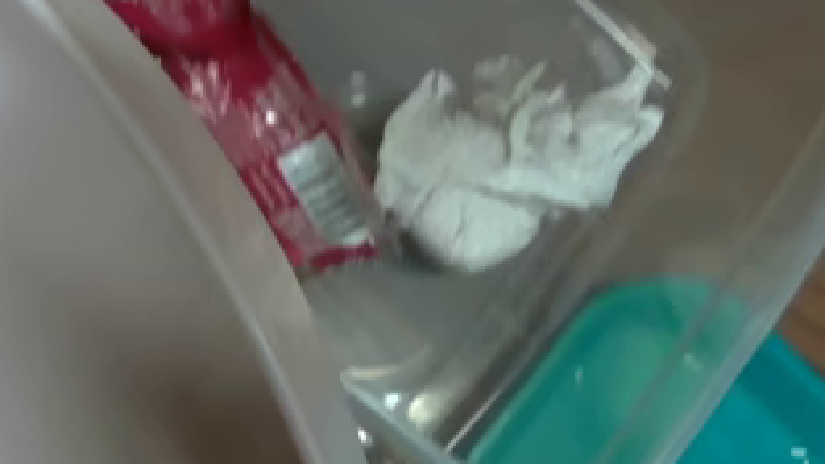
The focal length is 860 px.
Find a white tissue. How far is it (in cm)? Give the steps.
Pixel: (515, 159)
Endpoints: (387, 210), (646, 69)
Size in the image = sqrt((646 - 387)^2 + (210 - 69)^2) = 295 px
Physical size ≈ 7.9 cm
Depth = focal length * physical size / size in the image = 860 * 7.9 / 295 = 23.0 cm
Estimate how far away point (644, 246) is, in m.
0.285
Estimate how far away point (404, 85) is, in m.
0.274
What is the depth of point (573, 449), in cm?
27.4
